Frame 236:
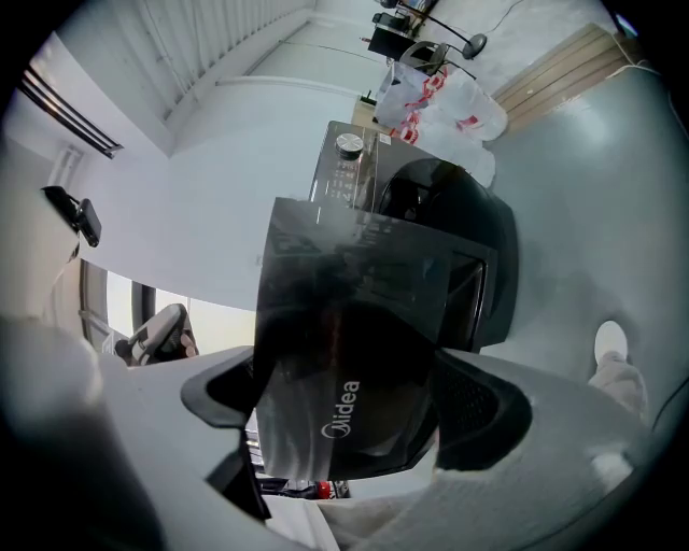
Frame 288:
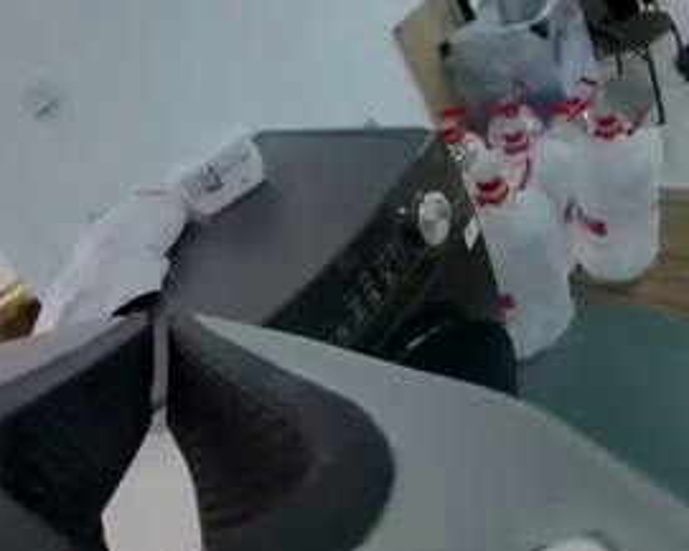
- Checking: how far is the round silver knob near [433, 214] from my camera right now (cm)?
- 49.7cm
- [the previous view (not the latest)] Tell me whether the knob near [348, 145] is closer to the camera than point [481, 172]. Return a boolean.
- true
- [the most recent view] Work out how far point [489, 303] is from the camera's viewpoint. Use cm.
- 69.6cm
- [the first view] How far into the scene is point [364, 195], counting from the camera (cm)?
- 33.6cm
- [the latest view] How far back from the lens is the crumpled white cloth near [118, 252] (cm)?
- 48.1cm
